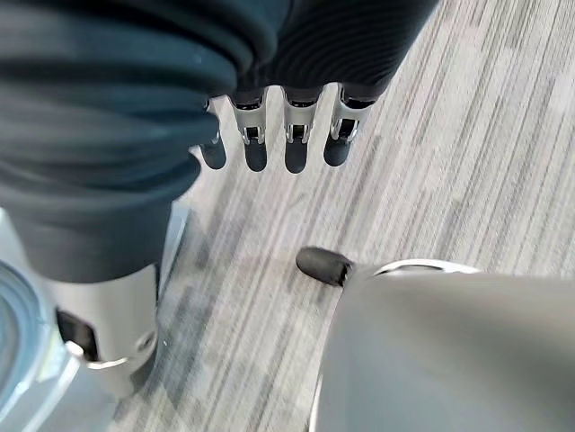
- closer one (the surface at (521, 60), the surface at (414, 34)): the surface at (414, 34)
- closer one (the surface at (216, 184), the surface at (314, 274)): the surface at (314, 274)
- the surface at (490, 107) observed depth: 544mm
- the surface at (269, 264) camera range: 622mm
- spatial distance the surface at (490, 107) to the surface at (216, 184): 580mm
- depth at the surface at (503, 124): 538mm
- straight-line distance the surface at (503, 124) to the surface at (521, 60): 130mm
